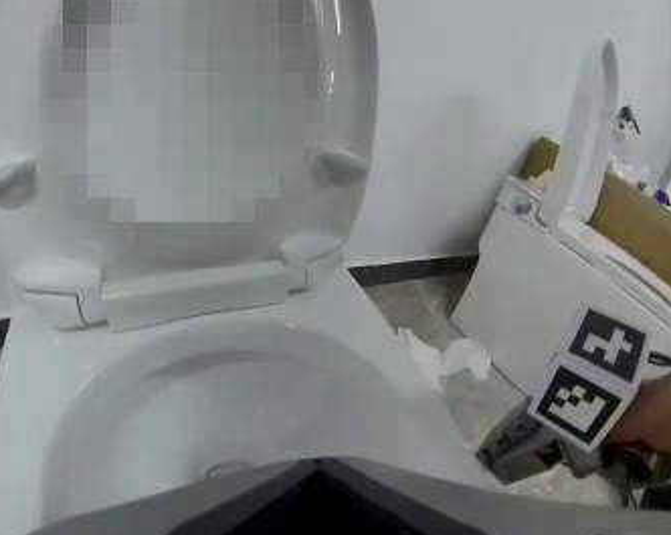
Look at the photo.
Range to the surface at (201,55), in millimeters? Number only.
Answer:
239
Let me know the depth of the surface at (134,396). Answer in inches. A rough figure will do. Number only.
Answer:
9
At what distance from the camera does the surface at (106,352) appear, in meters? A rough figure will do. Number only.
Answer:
0.21
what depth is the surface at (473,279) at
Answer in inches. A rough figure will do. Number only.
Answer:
36
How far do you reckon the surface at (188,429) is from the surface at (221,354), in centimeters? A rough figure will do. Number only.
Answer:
12
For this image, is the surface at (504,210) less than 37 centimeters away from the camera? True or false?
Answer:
False
